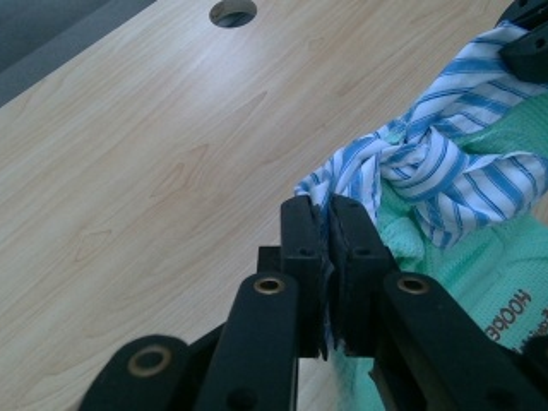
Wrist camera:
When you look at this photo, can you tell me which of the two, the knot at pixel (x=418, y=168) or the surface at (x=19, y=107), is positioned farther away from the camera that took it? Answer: The surface at (x=19, y=107).
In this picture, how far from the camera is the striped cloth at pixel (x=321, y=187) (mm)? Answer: Around 98 millimetres.
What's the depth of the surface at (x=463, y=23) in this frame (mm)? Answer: Around 338 millimetres.
